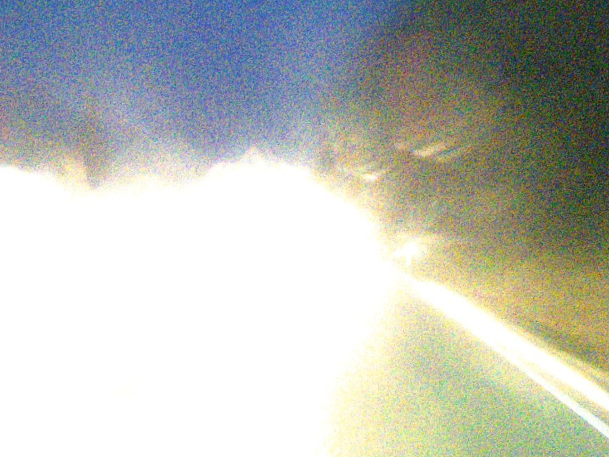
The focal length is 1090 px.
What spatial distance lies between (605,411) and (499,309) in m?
12.1

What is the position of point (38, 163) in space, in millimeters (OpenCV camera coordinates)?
(-2792, -653, 11738)

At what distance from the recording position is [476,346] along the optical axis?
14.7 m

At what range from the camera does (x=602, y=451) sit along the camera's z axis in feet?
25.5

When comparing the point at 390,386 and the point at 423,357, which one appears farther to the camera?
the point at 423,357

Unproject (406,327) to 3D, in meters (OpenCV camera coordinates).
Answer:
(1.69, 1.56, 18.00)

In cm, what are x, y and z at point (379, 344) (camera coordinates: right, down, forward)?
(104, 153, 1505)

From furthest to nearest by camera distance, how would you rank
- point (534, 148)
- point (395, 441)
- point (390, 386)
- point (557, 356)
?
point (534, 148)
point (557, 356)
point (390, 386)
point (395, 441)

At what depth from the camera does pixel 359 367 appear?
41.4 feet

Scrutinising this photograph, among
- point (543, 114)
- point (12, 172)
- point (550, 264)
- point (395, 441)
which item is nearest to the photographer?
point (395, 441)

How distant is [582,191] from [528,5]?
639cm

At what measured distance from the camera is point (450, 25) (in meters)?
37.0

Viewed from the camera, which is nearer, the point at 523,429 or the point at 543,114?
the point at 523,429

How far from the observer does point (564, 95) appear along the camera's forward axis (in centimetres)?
3751

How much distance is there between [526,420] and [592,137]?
2239cm

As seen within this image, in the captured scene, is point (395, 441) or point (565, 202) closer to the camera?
point (395, 441)

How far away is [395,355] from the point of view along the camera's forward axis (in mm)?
13609

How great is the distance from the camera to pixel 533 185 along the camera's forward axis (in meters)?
40.4

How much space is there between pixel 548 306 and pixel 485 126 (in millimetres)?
25518

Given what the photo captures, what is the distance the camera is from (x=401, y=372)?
39.9ft

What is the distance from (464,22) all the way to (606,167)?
8588 mm

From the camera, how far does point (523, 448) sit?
7.87 metres

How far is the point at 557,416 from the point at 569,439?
1.05 metres
